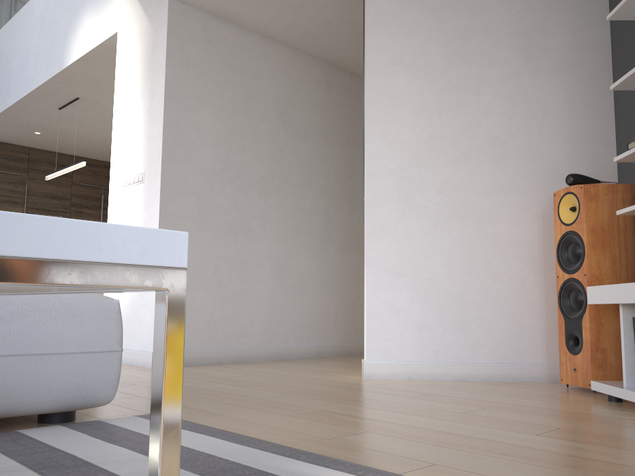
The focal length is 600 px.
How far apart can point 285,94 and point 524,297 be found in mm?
2492

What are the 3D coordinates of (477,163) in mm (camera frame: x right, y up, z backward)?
(923, 432, -3491)

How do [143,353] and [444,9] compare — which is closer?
[444,9]

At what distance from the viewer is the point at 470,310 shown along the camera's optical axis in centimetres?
339

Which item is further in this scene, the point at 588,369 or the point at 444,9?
the point at 444,9

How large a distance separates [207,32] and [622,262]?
3.10 metres

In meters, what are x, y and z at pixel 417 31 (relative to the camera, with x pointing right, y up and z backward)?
(0.60, 1.22, -3.59)

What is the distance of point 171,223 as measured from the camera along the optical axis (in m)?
4.00

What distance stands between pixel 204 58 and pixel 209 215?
1122mm

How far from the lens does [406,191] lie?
3.47 m

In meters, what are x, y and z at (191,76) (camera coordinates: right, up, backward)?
(-0.88, 1.13, -4.20)

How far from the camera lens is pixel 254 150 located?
14.9 feet

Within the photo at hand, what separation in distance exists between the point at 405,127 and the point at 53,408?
2423 mm

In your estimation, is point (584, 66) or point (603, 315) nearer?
point (603, 315)

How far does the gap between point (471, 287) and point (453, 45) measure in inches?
56.1

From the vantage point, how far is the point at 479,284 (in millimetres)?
3407

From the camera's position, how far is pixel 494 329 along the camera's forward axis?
338cm

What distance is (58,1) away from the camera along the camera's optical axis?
5642mm

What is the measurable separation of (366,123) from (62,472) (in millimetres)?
2646

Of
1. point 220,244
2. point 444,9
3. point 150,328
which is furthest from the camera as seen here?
point 220,244

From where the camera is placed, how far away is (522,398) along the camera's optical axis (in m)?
2.69

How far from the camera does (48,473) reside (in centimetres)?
132

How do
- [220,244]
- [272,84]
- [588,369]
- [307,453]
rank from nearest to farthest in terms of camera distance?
1. [307,453]
2. [588,369]
3. [220,244]
4. [272,84]
